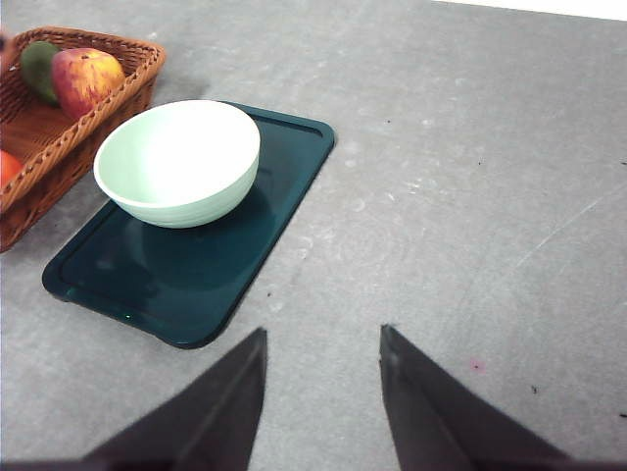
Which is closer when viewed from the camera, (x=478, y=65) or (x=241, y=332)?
(x=241, y=332)

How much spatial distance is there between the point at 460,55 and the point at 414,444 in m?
0.553

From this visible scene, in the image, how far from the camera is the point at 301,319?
0.332 metres

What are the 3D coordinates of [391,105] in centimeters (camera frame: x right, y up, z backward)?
(7.7, 14.3, -49.4)

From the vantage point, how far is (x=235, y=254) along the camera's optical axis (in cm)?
36.8

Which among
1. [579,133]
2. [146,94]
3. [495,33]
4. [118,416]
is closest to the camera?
[118,416]

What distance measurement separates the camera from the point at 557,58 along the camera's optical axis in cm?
53.6

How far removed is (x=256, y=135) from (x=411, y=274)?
173 millimetres

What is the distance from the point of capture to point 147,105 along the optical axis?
1.630ft

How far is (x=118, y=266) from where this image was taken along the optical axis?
36.6cm

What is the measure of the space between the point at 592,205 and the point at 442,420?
1.248 feet

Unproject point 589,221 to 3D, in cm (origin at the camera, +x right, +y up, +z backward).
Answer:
(22.6, 1.1, -37.7)

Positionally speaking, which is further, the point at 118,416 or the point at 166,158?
the point at 166,158

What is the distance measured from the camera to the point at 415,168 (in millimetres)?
428

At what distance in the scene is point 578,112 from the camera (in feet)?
1.538

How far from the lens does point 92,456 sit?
6.8 cm

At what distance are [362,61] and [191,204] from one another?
1.087 feet

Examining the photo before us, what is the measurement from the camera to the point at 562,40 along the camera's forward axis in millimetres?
562

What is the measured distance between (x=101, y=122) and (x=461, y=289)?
0.352m

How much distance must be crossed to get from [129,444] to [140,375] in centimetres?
26.6

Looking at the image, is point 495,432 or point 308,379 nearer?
point 495,432

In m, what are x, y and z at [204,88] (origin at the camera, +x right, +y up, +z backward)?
(-0.141, 0.174, -0.534)

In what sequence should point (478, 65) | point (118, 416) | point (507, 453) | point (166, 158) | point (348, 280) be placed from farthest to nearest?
point (478, 65) > point (166, 158) > point (348, 280) > point (118, 416) > point (507, 453)
